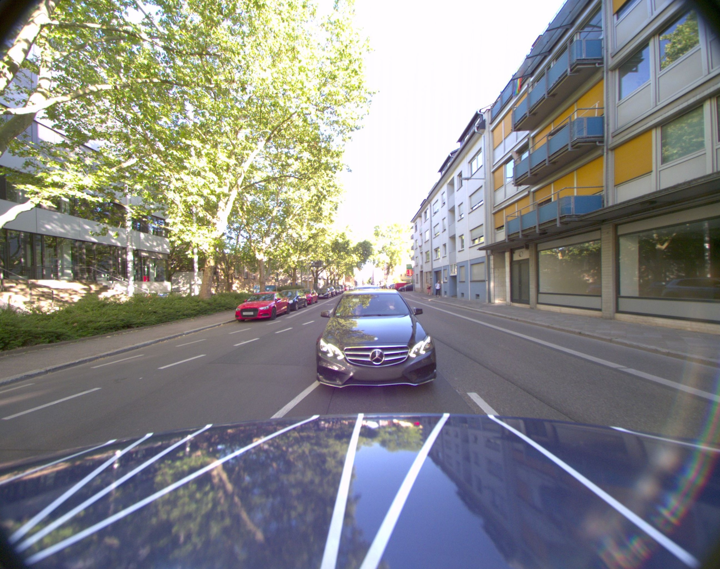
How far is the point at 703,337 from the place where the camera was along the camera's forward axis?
6577mm

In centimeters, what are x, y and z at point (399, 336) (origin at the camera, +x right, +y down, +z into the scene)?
(60, 78, 401)

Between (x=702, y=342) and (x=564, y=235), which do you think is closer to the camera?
(x=702, y=342)

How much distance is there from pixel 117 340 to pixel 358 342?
9519 millimetres

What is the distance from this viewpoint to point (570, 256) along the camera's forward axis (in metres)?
12.8

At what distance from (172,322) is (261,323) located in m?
3.80

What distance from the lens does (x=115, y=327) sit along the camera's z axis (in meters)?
8.85

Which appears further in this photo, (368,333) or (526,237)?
(526,237)

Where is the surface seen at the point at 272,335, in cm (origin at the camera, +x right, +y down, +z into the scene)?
(-318, 172, 899)

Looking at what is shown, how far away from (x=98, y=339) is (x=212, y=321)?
4.83 m

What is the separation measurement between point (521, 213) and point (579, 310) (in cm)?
476

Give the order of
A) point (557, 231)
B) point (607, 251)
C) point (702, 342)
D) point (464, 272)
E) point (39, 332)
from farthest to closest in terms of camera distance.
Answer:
1. point (464, 272)
2. point (557, 231)
3. point (607, 251)
4. point (39, 332)
5. point (702, 342)

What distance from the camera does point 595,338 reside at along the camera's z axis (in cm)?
721

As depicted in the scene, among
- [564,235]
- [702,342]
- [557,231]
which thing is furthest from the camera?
[564,235]

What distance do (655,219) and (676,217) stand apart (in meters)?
0.50

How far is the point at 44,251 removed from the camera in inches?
678

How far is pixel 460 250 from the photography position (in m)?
23.1

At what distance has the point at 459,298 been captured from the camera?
23.4 metres

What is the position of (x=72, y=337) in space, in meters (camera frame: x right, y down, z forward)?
(-8.79, 1.52, 7.71)

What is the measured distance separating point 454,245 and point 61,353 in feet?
87.7

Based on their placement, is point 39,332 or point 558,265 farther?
point 558,265

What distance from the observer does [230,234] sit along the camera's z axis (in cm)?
4167

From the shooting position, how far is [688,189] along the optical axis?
6008 millimetres
